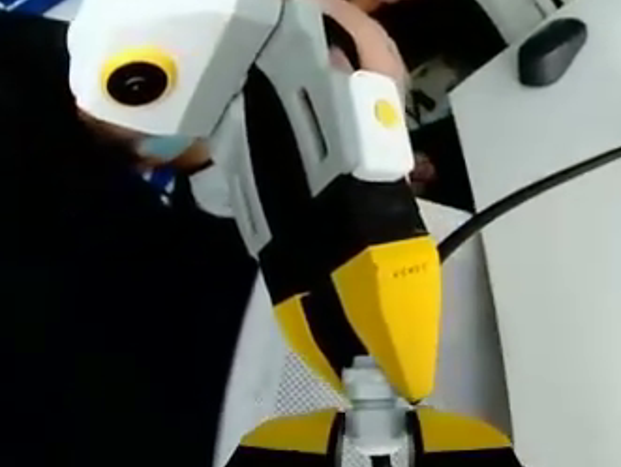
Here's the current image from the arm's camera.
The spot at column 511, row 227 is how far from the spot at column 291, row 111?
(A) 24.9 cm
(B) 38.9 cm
A
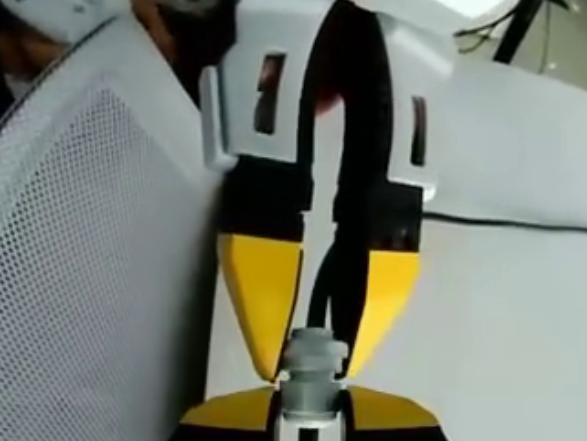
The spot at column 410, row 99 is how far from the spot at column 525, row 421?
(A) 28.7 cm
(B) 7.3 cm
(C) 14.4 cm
A
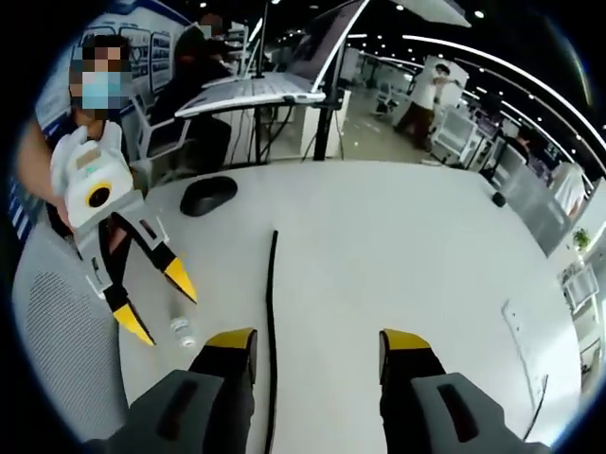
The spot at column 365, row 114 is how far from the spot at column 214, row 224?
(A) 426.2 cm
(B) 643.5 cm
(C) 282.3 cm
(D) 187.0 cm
A
